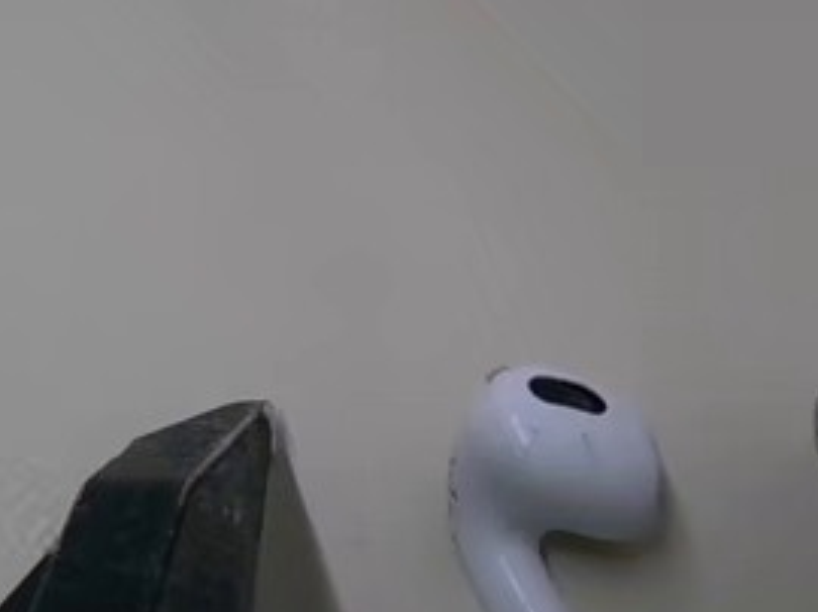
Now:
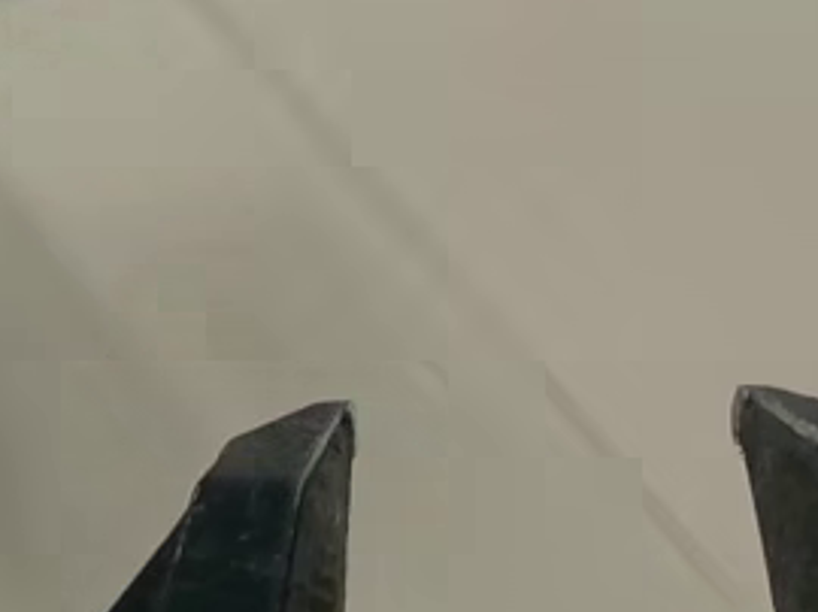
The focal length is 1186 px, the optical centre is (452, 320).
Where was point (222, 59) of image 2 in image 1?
out of view
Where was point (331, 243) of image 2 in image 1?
out of view
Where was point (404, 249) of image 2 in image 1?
out of view
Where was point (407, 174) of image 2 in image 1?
out of view
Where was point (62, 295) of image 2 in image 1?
out of view
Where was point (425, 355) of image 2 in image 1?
out of view
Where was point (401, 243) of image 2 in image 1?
out of view
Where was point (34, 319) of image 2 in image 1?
out of view
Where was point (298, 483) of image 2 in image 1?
on the gripper
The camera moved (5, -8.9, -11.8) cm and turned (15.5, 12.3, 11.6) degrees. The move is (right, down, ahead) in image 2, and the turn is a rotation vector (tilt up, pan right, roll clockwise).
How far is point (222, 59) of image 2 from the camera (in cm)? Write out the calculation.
Match in image 1: out of view, so can't triangulate
Depth ≈ 40.7 cm
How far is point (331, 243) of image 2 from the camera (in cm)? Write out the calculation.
Match in image 1: out of view, so can't triangulate
Depth ≈ 35.5 cm
